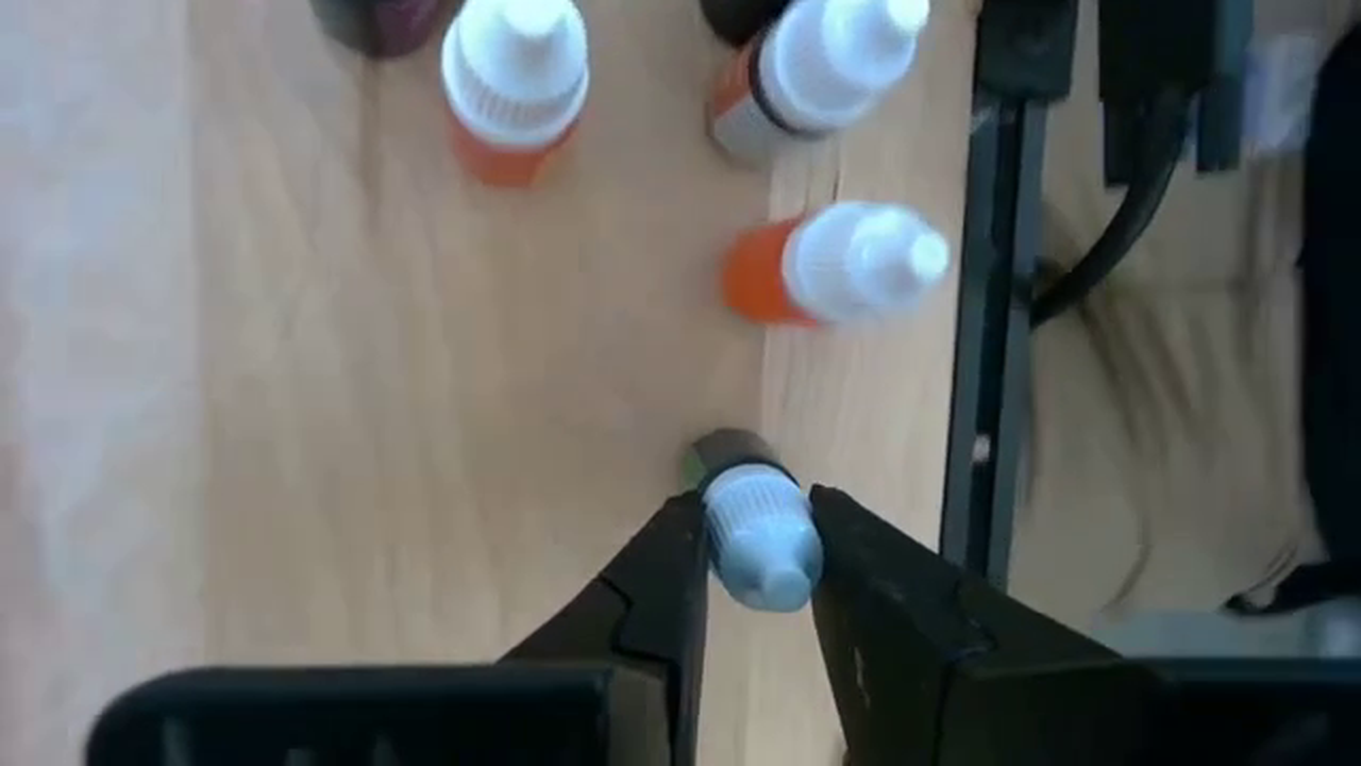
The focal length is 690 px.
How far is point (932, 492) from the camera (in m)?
0.151
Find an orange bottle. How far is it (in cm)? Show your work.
Location: (834, 267)
Edge pixels: (831, 205), (840, 322)
Apparent size = sqrt((840 - 831)**2 + (322 - 205)**2) = 117 px
Real size ~ 1.7 cm
Depth = focal length * real size / apparent size = 690 * 1.7 / 117 = 10.0 cm
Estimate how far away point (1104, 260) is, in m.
0.137
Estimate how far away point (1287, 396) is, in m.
0.456
